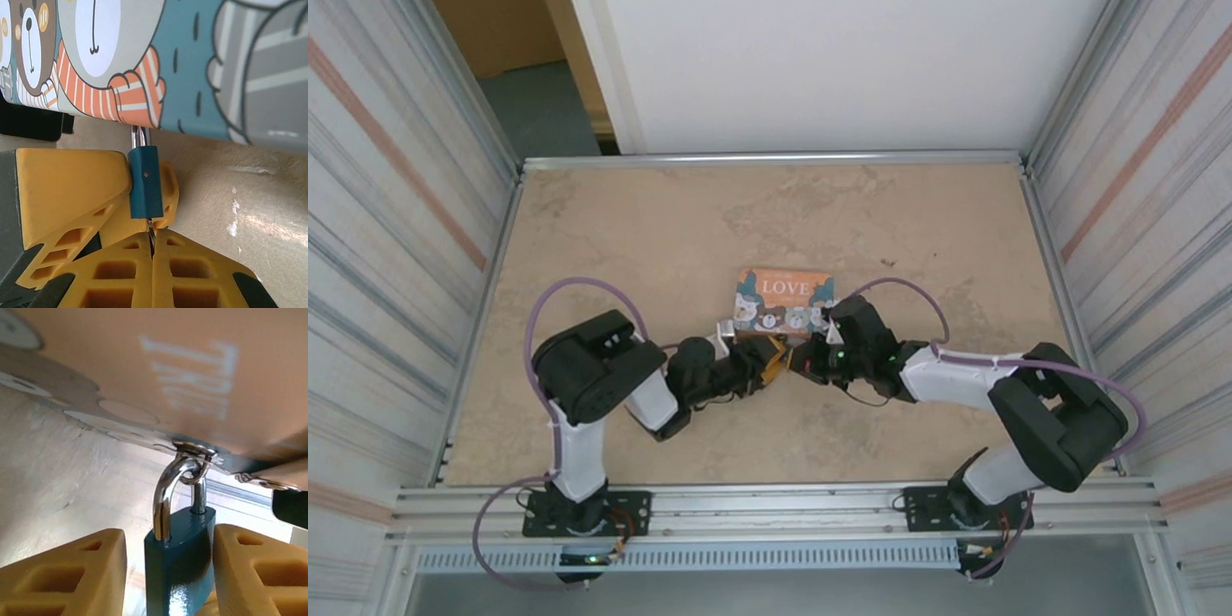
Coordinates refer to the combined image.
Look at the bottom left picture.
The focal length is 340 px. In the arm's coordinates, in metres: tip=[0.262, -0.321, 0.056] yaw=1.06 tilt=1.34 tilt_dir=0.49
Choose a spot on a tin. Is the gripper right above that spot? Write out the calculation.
Tin: at (63, 315)
Spot straight below the gripper: (166, 540)
Gap right in the image ~ 0.008 m (measured in the arm's xy plane; from this camera angle, the point appears left of the landing spot)
Gap up in the image ~ 0.069 m
Image right, in the arm's axes = (cos(yaw), sin(yaw)) = (cos(1.06), sin(1.06)) = (0.489, 0.872)
Image up, in the arm's axes = (-sin(yaw), cos(yaw)) = (-0.872, 0.489)
Move = gap right * image right + gap up * image up = 0.008 * (0.489, 0.872) + 0.069 * (-0.872, 0.489) = (-0.056, 0.041) m
New position = tip + move = (0.262, -0.321) + (-0.056, 0.041) = (0.206, -0.280) m
Distance to move = sqrt((-0.056)**2 + 0.041**2) = 0.069 m
Lined up (within 0.02 m)? 0.069 >= 0.02, so no
